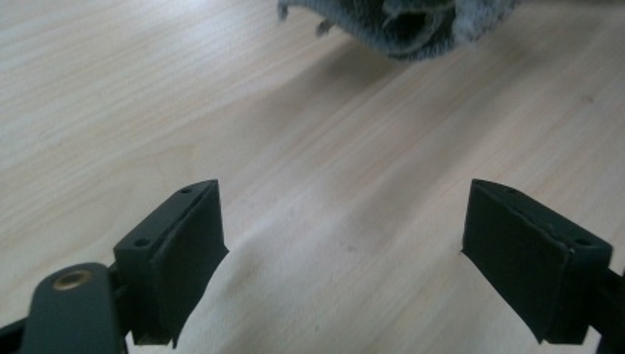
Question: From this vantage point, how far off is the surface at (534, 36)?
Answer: 183 millimeters

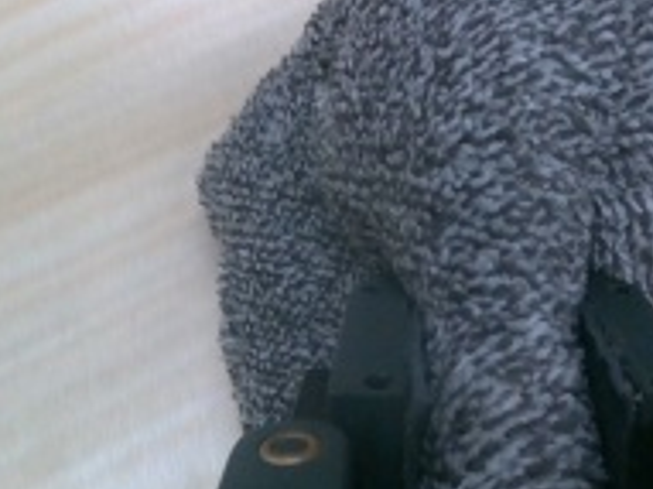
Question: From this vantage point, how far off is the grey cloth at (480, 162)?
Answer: 80 millimeters

